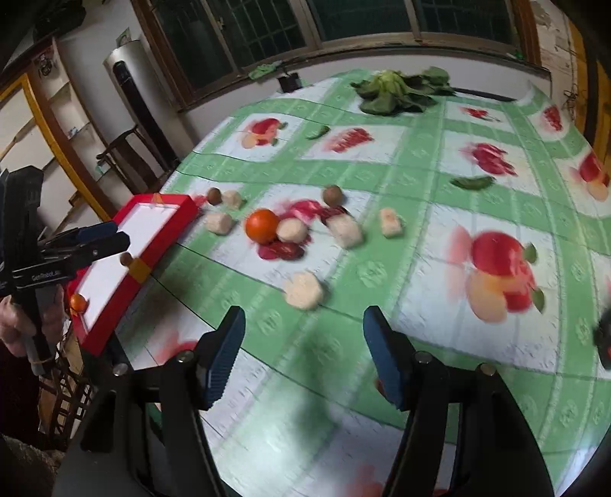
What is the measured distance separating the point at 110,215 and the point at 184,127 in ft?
3.332

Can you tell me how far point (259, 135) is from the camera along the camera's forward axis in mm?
403

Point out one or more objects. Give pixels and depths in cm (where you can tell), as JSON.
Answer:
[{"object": "worktop", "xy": [419, 191], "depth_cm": 21.4}, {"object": "red tray", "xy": [153, 229]}, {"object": "orange", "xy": [262, 226], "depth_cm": 21.3}]

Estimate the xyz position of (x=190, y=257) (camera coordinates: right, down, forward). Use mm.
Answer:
(-135, 6, 260)

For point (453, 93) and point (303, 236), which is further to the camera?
point (453, 93)

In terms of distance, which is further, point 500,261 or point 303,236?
point 303,236

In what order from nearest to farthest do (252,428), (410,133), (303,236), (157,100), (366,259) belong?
(252,428) < (366,259) < (303,236) < (410,133) < (157,100)

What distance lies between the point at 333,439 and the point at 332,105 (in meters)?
0.515

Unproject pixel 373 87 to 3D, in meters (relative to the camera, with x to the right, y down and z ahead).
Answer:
(0.141, -0.327, 0.367)

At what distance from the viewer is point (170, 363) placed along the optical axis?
0.068 m

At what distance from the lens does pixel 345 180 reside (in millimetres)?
260

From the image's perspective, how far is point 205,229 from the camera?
11.35 inches

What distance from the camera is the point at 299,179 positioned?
0.291 metres

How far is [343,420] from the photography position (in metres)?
0.113

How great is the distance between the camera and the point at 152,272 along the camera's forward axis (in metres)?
0.268

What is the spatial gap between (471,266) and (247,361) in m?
0.185

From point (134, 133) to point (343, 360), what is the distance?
2.002m

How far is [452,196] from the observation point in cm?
19.6
